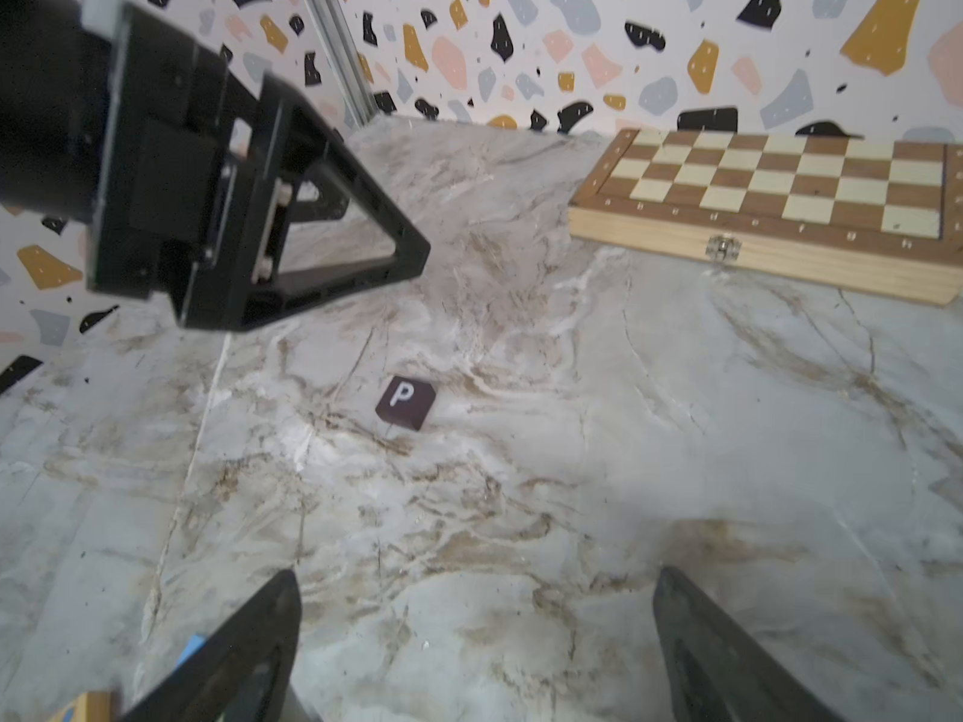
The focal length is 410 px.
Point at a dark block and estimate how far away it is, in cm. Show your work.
Location: (408, 397)
Edges: (395, 424), (416, 379)
Size in the image = √((416 − 395)² + (424 − 379)²) = 50 px
Real size ≈ 3.3 cm
Distance = focal length × real size ÷ size in the image = 410 × 3.3 ÷ 50 = 27.1 cm
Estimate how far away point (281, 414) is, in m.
0.309
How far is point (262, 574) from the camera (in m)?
0.237
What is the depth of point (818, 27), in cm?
31.8
